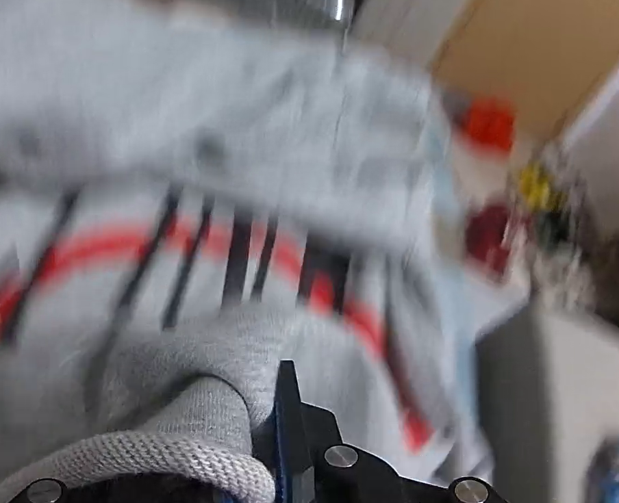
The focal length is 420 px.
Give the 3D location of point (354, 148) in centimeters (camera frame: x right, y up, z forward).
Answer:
(3.3, 7.4, 29.6)

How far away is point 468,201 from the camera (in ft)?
3.933

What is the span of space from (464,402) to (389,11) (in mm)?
1193

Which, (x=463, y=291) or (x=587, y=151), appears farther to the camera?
(x=587, y=151)

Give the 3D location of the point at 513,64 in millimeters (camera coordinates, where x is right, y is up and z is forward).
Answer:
(898, 799, 1542)

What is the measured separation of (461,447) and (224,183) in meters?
0.201

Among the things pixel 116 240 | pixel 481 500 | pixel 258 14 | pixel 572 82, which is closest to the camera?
pixel 481 500

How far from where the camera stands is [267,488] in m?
0.072

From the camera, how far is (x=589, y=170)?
5.152 feet

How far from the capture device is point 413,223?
0.917 feet

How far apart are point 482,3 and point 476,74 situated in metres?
0.335

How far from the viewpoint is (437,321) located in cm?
24.8

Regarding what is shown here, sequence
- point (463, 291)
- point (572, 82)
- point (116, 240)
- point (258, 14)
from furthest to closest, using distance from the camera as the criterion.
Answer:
point (572, 82) > point (258, 14) > point (463, 291) > point (116, 240)

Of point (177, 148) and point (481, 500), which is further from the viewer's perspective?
point (177, 148)

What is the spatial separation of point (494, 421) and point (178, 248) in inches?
9.26

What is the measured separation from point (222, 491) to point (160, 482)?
12 millimetres

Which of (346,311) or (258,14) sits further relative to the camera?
(258,14)

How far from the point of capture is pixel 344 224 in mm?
256

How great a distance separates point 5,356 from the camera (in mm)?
148

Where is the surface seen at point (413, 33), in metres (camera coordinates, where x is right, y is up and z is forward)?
(0.336, 0.667, 1.148)

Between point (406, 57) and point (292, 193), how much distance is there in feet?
3.855

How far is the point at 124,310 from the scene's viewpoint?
0.188 metres

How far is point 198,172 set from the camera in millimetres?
232
